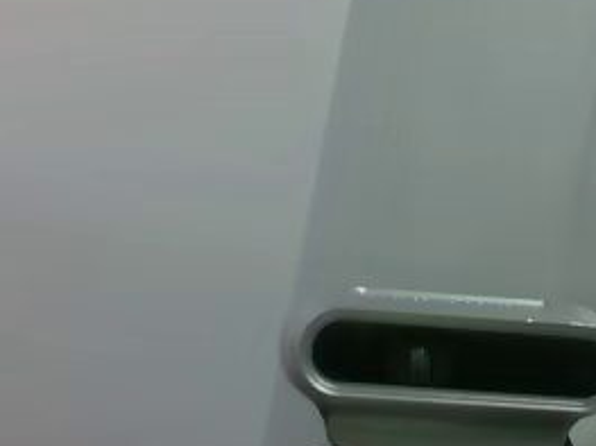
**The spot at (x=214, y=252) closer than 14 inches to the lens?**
No

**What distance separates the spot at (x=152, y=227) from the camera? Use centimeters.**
Approx. 85.8 centimeters

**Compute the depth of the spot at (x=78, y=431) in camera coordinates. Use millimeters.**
Approx. 844 millimeters

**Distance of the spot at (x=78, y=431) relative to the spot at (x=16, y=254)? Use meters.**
Approx. 0.113 meters

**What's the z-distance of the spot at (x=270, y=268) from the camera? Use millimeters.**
Approx. 859 millimeters

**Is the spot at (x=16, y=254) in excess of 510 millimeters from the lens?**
Yes

